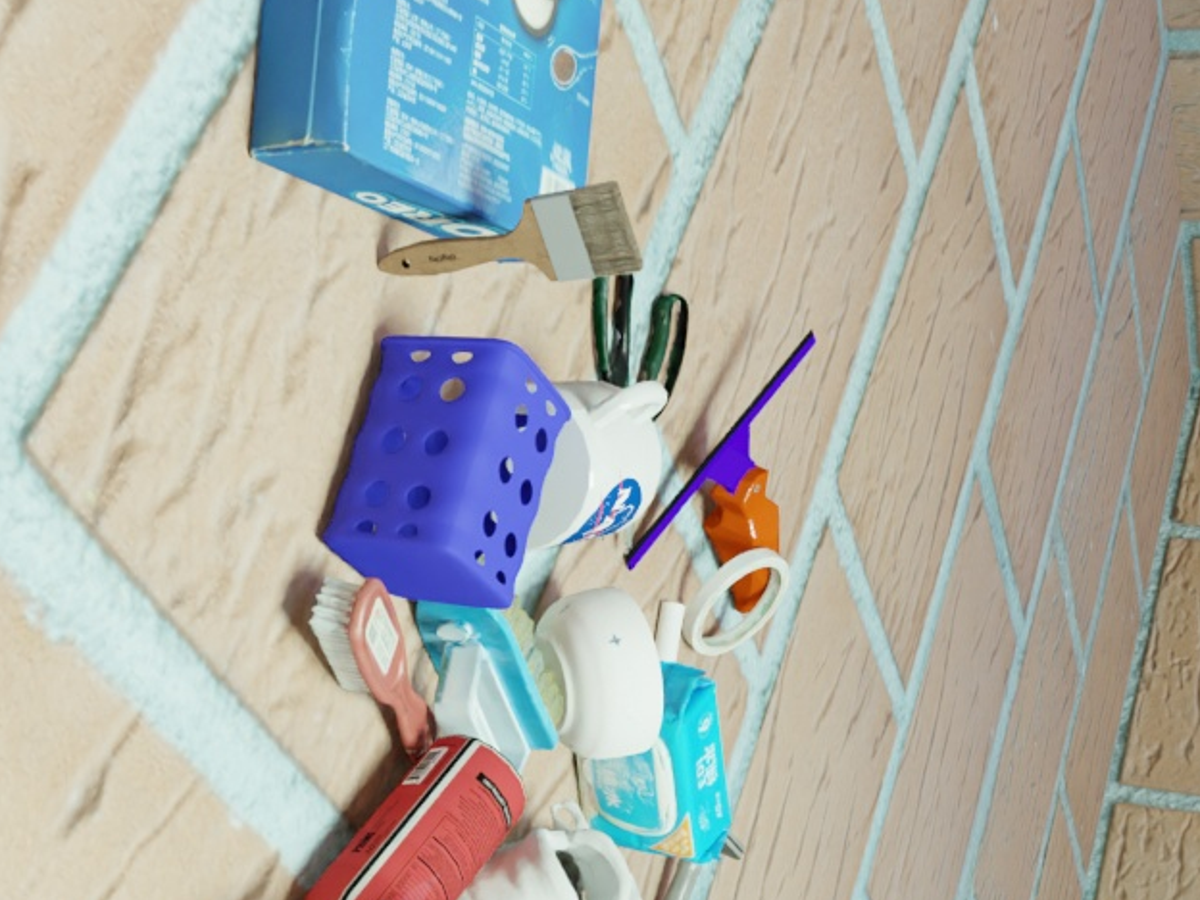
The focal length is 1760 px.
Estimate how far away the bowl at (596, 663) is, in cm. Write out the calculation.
Edges: (594, 588), (594, 760)
True span ≈ 10.4 cm
Apparent span = 760 - 588 = 172 px
Distance = focal length · true span / apparent span = 1760 · 10.4 / 172 = 106.4 cm
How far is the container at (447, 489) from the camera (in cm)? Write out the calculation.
Edges: (488, 337), (407, 598)
True span ≈ 13.9 cm
Apparent span = √((488 - 407)² + (598 - 337)²) = 273 px
Distance = focal length · true span / apparent span = 1760 · 13.9 / 273 = 89.6 cm
